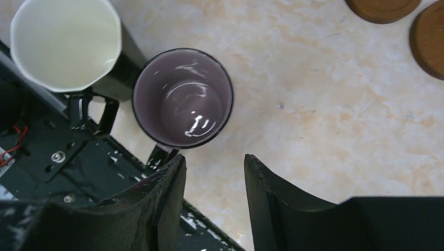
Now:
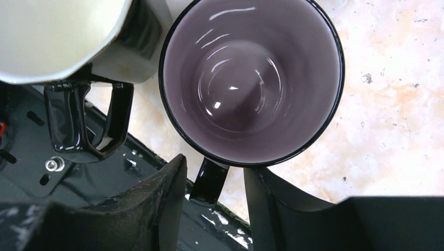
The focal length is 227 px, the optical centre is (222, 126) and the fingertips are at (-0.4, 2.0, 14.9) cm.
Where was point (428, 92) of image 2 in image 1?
[321, 116]
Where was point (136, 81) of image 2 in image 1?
[121, 100]
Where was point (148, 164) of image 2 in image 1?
[125, 161]
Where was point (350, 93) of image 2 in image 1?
[269, 115]
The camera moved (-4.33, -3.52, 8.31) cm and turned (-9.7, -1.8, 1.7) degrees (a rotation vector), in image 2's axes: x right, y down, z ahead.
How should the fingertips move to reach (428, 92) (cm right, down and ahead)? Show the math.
Same point in image 1: (321, 116)
Lens distortion: small
Without the rotation = (321, 116) rotated by (9.7, 1.8, -1.7) degrees = (331, 73)
Disparity in x = 331 − 428 = -97 px
Pixels from centre = 331 − 222 = 109 px
Depth = (focal length × move right − pixels from centre × move ahead) ÷ disparity = (227 × (-4.33) − 109 × 8.31) ÷ (-97) = (-982.91 − 905.79) ÷ (-97) = -1888.7 ÷ (-97) = 19.5 cm
Right of the camera ≈ 17.9 cm
Down from the camera ≈ -3.0 cm
Offset = (right, down, depth) − fingertips = (17.9, -3.0, 19.5) − (-0.4, 2.0, 14.9) = (18.3, -5.0, 4.6) cm
Between the fingers? no
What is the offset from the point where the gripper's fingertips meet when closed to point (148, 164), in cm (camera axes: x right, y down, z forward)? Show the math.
Same point in image 1: (125, 161)
Lens distortion: small
Without the rotation = (125, 161) rotated by (9.7, 1.8, -1.7) degrees = (135, 125)
Disparity in y = 125 − 164 = -39 px
Pixels from centre = 125 − 126 = -1 px
Depth = (focal length × move down − pixels from centre × move ahead) ÷ disparity = (227 × (-3.52) − (-1) × 8.31) ÷ (-39) = (-799.04 − (-8.31)) ÷ (-39) = -790.73 ÷ (-39) = 20.3 cm
Right of the camera = (x − centre x) × depth ÷ focal length = (148 − 222) × 20.3 ÷ 227 = -6.6 cm
Down from the camera = (y − centre y) × depth ÷ focal length = (164 − 126) × 20.3 ÷ 227 = 3.4 cm
Offset = (right, down, depth) − fingertips = (-6.6, 3.4, 20.3) − (-0.4, 2.0, 14.9) = (-6.2, 1.4, 5.4) cm
Between the fingers? no
